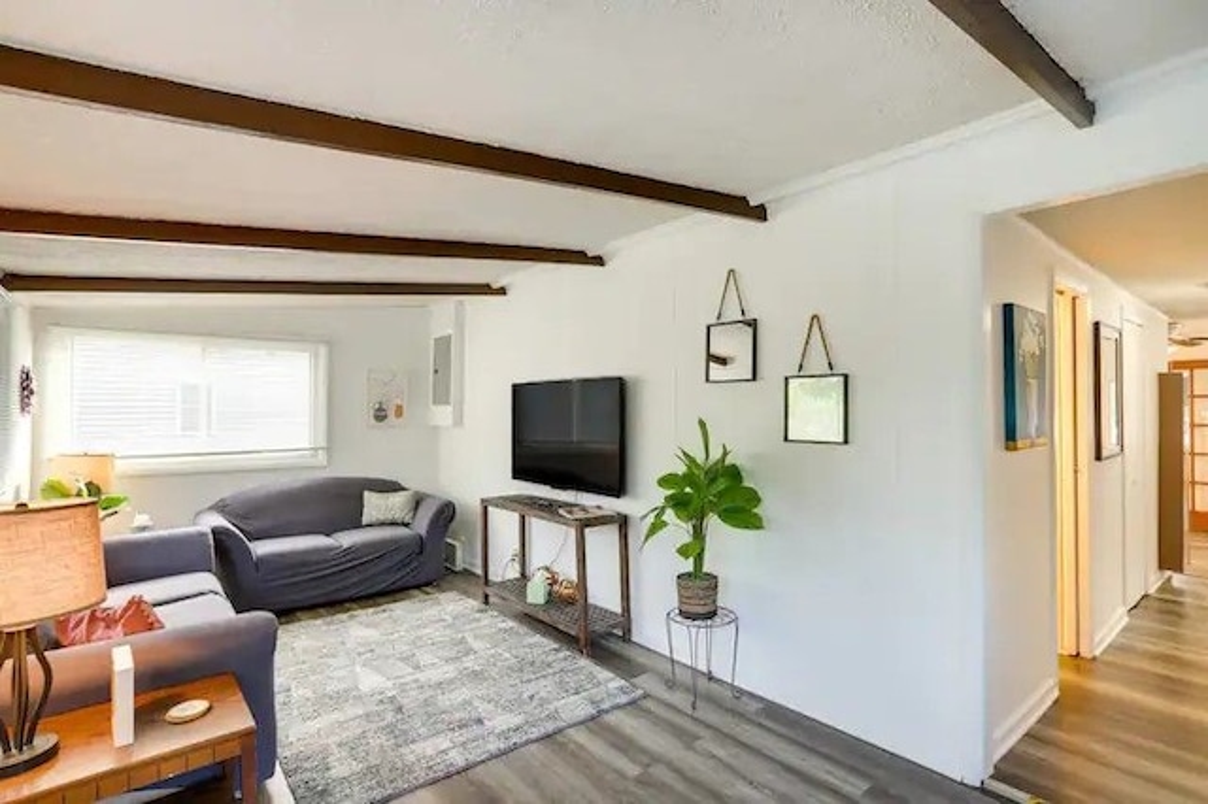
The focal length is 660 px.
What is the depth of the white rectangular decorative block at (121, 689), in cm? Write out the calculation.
Endpoints: (122, 644), (122, 747)
Physical span ≈ 28.2 cm
Apparent span = 747 − 644 = 103 px
Distance from the camera = focal length × physical span / apparent span = 660 × 28.2 / 103 = 180.7 cm
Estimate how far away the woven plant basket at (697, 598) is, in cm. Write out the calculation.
Endpoints: (697, 572), (697, 619)
Physical span ≈ 22.5 cm
Apparent span = 619 − 572 = 47 px
Distance from the camera = focal length × physical span / apparent span = 660 × 22.5 / 47 = 316.0 cm
